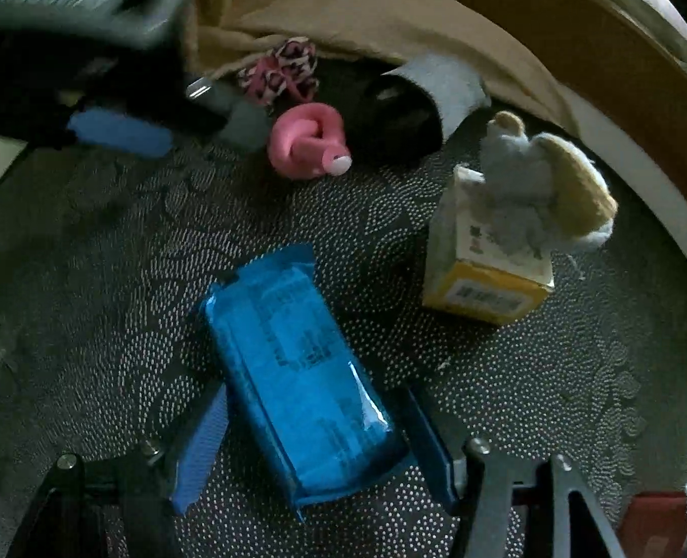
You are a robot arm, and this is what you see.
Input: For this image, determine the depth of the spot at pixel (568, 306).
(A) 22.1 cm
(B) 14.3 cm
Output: B
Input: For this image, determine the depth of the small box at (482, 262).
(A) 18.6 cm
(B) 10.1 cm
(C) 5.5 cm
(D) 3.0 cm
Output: B
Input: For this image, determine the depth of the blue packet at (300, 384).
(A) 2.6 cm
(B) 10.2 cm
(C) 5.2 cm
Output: B
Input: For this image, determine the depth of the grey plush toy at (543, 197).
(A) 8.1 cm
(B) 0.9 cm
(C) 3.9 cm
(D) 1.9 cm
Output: A
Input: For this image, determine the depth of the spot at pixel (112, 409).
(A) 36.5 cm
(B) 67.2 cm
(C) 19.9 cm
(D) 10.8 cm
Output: D
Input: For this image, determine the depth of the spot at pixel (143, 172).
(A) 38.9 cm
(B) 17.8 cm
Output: B
